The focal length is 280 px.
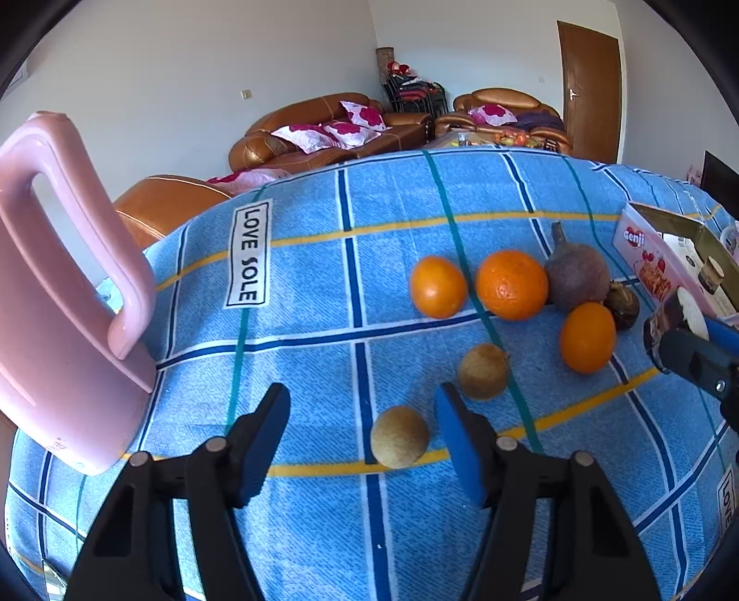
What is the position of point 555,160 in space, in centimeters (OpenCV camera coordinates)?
(19.7, -15.7, 20.3)

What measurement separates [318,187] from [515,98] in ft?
12.144

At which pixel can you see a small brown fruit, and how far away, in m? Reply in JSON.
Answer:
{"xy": [399, 437], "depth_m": 0.105}

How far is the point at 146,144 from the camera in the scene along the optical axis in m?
1.225

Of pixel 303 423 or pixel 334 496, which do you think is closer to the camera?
pixel 334 496

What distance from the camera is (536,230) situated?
7.53 inches

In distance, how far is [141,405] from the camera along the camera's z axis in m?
0.150

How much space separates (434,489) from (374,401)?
53mm

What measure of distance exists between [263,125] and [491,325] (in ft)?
7.983

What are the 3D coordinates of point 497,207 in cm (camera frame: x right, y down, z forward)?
(11.0, -8.7, 19.7)

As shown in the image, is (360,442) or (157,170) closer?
(360,442)

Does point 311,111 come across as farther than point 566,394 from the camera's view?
Yes

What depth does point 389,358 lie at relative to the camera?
15.3 cm

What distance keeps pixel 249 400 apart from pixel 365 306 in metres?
0.091

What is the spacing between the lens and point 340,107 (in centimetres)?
224.5

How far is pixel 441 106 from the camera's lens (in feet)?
9.358

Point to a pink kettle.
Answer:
[55, 296]

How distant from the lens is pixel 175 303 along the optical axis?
7.87 inches

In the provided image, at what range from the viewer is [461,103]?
102.31 inches
